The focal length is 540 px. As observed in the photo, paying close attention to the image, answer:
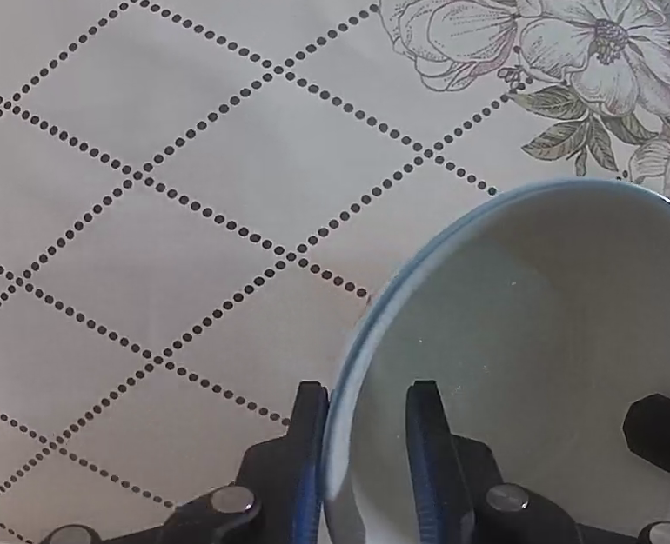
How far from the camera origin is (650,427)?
132 millimetres

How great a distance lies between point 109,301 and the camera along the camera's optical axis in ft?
0.630

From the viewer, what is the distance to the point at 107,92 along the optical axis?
18.1cm

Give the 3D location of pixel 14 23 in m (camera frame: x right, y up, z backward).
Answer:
(-0.132, 0.100, -0.172)

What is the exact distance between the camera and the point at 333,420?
0.101 metres

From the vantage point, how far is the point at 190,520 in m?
0.075

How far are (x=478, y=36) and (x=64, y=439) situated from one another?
0.239m

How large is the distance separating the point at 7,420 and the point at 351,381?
0.174 metres

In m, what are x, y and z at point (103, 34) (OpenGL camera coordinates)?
(-0.091, 0.091, -0.178)

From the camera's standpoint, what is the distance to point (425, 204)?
20.1cm

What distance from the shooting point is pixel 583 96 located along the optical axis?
0.203 metres

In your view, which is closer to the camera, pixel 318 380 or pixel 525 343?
pixel 525 343

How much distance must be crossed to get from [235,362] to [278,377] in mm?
18

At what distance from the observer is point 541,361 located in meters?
0.159

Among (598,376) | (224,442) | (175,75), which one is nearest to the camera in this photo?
(598,376)

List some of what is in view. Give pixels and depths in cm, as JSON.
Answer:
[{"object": "worktop", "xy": [30, 154], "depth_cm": 18.1}]

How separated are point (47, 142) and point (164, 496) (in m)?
0.152
